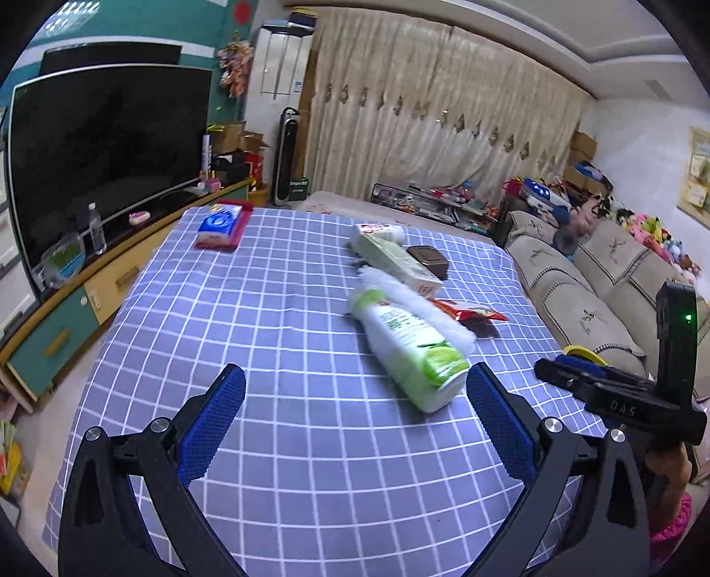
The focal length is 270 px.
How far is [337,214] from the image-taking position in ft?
6.915

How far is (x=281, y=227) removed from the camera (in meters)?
0.445

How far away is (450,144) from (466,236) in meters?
1.044

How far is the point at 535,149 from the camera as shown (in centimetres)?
212.0

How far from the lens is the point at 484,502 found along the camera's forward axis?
156 mm

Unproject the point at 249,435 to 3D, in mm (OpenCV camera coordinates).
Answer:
(-80, 110, 180)

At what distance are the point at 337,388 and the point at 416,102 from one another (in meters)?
2.870

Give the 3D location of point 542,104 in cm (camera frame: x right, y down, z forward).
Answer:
(197.8, -195.9, 178.9)

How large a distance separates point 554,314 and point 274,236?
149.8 centimetres

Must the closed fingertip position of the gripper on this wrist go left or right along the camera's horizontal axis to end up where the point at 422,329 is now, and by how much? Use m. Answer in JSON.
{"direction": "right", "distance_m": 0.064}

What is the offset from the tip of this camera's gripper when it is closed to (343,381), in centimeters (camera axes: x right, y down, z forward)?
(-0.8, 4.6, 11.2)

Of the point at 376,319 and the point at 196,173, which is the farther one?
the point at 196,173

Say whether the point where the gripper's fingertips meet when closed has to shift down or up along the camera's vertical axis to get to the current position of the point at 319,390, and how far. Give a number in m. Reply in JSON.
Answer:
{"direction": "down", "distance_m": 0.051}

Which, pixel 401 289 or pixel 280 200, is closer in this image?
pixel 401 289

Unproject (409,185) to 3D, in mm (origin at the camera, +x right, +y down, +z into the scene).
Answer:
(592, -1114, 2653)

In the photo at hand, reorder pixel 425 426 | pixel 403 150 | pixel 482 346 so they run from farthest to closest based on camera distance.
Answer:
pixel 403 150
pixel 482 346
pixel 425 426

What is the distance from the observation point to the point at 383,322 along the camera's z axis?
0.252 m

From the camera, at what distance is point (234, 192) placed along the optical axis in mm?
1789

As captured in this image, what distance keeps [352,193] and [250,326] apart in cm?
278.9

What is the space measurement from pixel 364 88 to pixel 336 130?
55.2 cm

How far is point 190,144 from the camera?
140.2cm

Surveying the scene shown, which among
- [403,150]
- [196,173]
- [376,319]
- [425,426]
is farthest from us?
[403,150]

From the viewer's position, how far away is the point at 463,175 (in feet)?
8.347

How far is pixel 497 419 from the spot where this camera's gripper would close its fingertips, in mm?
73

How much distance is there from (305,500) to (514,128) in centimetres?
315.8

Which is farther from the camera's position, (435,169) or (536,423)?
(435,169)

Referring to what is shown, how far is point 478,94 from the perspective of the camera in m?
1.983
